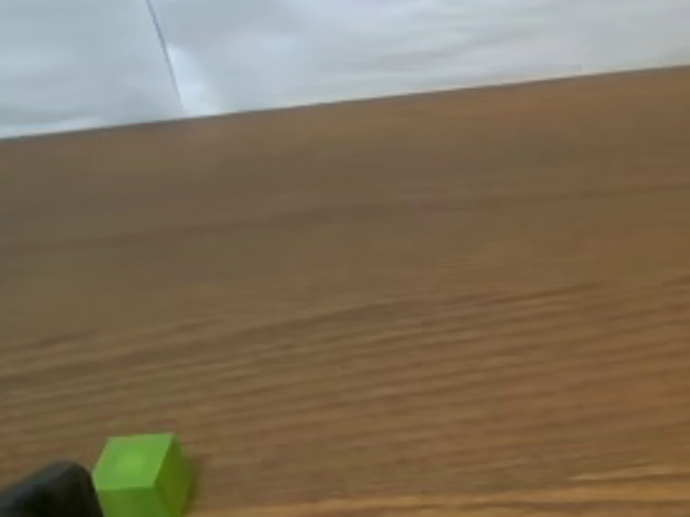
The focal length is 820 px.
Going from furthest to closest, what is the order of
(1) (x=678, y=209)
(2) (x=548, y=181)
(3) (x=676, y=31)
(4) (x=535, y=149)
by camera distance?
(3) (x=676, y=31) → (4) (x=535, y=149) → (2) (x=548, y=181) → (1) (x=678, y=209)

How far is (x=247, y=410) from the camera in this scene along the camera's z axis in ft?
1.224

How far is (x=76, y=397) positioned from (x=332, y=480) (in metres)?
0.142

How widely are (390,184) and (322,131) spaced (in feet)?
0.331

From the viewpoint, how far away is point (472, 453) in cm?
32.3

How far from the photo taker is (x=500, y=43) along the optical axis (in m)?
0.596

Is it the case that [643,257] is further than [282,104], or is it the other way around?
[282,104]

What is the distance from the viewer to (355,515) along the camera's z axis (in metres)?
0.312

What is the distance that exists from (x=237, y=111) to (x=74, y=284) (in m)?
0.220

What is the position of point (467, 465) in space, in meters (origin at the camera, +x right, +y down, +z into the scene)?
(0.049, 0.081, 0.317)

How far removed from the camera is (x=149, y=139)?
635 mm

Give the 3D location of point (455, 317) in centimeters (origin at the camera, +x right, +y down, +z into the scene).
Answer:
(5.5, 2.9, 39.5)

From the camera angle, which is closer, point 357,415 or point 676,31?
point 357,415

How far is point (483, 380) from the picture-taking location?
0.355 metres

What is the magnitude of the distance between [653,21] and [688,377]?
339mm

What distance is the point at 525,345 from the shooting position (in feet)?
1.203

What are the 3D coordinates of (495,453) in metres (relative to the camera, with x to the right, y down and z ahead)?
(0.060, 0.077, 0.320)

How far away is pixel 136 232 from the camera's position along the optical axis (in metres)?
0.525

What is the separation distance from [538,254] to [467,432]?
126 millimetres

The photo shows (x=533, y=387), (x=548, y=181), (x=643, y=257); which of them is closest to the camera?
(x=533, y=387)

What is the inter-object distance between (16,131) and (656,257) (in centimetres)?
51.5

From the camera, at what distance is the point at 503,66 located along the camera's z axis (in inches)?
23.84

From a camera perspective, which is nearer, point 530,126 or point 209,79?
point 530,126
